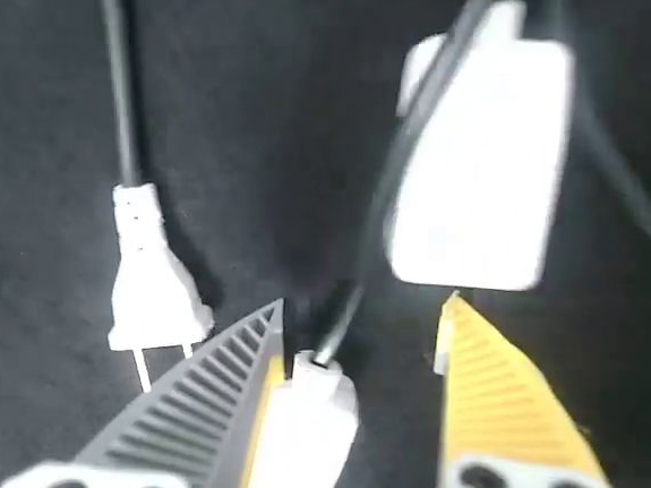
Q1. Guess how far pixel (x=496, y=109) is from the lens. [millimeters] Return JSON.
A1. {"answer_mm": 106}

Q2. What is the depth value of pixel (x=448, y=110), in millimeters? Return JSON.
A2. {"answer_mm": 107}

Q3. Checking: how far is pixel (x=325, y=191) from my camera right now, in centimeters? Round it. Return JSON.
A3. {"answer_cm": 13}

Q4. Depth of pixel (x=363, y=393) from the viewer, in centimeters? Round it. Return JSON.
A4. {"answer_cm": 15}

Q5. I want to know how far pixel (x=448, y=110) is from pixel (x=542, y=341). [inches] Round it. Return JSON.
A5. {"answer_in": 3}

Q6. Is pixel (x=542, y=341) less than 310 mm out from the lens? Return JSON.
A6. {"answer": true}

